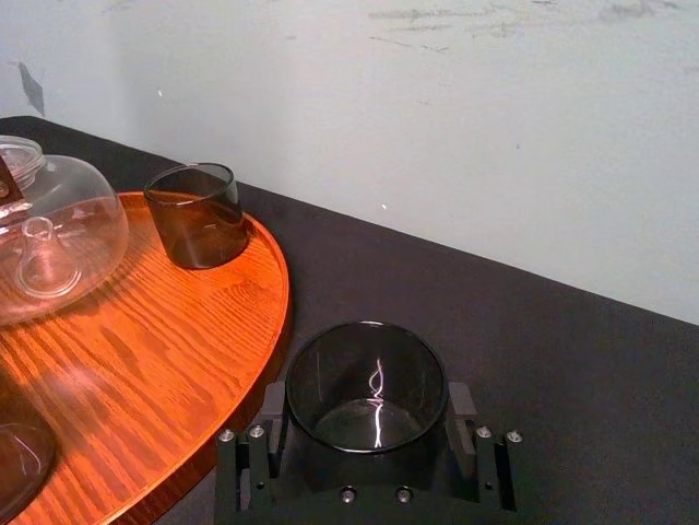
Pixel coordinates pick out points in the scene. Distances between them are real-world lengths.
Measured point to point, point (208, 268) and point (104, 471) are 164 millimeters apart.
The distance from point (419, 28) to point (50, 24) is 524 millimeters.
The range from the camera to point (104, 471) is 208 millimeters.
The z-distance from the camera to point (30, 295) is 275 millimeters.
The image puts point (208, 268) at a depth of 338 millimeters.
